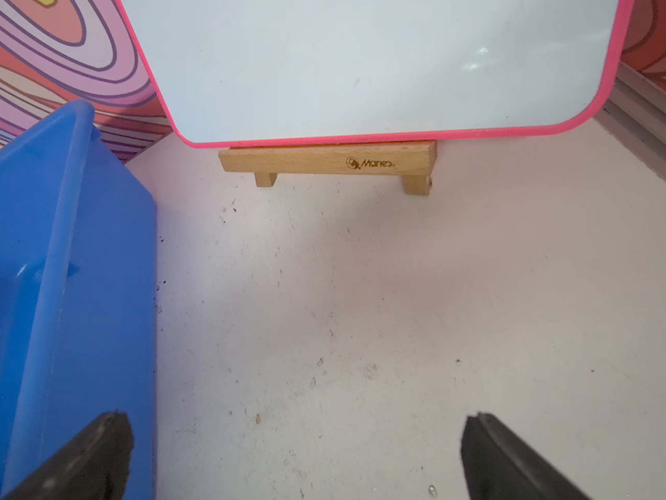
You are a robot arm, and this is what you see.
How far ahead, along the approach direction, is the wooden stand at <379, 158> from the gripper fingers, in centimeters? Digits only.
19.1
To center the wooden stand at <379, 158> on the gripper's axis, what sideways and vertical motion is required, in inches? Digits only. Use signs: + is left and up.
(-2.1, 0.9)
